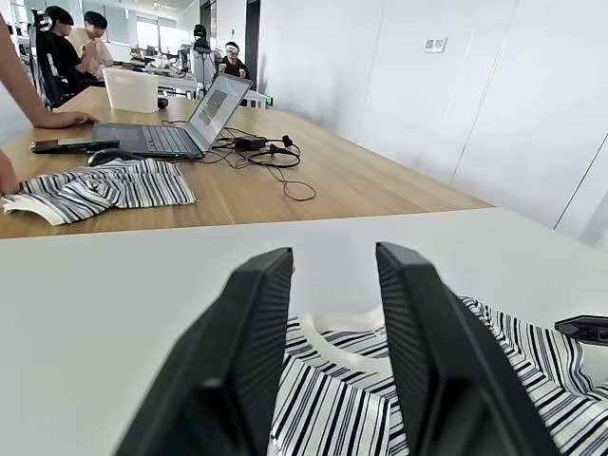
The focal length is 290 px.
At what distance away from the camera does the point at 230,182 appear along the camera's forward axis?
64.8cm

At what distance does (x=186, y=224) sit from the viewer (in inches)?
18.40

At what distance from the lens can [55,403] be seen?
20.3cm

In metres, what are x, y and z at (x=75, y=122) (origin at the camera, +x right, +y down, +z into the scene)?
(-0.711, -0.357, 0.847)

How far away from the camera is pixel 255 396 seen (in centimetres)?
6.3

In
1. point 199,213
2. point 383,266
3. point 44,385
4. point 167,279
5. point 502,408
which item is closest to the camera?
point 502,408

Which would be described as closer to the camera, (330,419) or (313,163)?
(330,419)

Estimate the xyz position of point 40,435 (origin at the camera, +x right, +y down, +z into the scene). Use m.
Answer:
(-0.181, 0.127, 0.184)

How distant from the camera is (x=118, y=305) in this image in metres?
0.290

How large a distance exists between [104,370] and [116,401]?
0.032m

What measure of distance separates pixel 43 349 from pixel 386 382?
293 mm

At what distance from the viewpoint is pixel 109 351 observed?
24.6cm

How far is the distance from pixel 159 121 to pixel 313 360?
3.810 feet

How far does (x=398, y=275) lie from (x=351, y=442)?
193 millimetres

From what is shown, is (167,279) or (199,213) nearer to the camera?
(167,279)

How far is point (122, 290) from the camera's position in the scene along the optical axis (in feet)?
1.013

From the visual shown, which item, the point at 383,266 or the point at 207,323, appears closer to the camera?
the point at 207,323

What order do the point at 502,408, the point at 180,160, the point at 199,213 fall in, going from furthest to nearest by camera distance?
the point at 180,160 > the point at 199,213 > the point at 502,408

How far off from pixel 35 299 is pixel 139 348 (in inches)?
4.79

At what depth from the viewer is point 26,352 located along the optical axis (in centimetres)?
22.9

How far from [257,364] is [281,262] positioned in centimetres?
2.9

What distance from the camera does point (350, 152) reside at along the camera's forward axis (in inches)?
53.34

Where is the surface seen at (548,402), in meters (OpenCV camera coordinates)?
(0.224, 0.154, 0.274)
